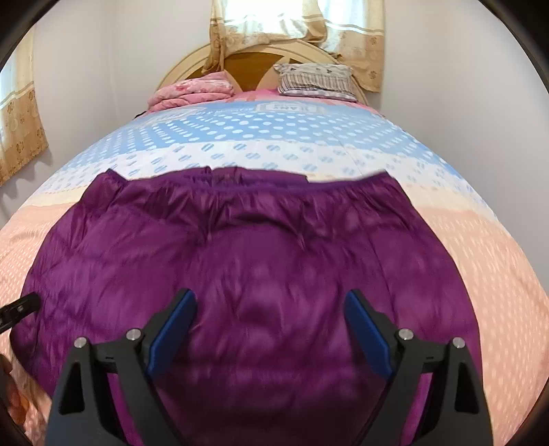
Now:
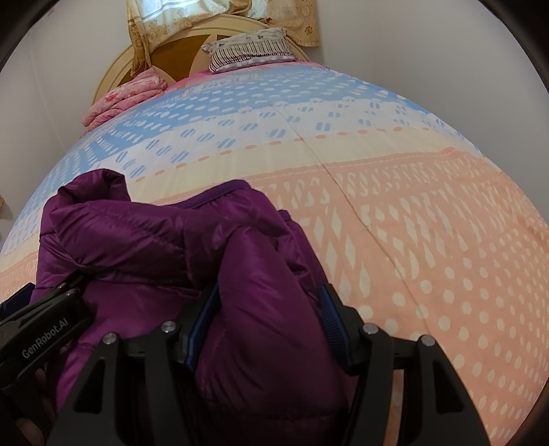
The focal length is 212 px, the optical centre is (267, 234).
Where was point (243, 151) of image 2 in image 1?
[324, 177]
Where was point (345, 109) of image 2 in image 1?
[398, 164]
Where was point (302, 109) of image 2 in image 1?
[366, 155]
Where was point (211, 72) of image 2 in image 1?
[279, 93]
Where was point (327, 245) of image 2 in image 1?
hidden
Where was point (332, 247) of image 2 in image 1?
hidden
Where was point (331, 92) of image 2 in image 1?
[388, 145]
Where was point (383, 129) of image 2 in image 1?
[424, 187]
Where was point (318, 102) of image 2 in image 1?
[378, 153]
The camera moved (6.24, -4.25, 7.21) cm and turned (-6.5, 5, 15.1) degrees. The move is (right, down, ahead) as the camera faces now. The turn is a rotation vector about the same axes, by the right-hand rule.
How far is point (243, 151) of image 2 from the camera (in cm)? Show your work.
In image 1: (324, 177)
Lens distortion: too large to triangulate
Depth ≈ 24.3 cm
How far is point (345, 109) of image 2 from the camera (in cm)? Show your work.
In image 1: (398, 164)
Lens distortion: too large to triangulate
Depth ≈ 30.4 cm
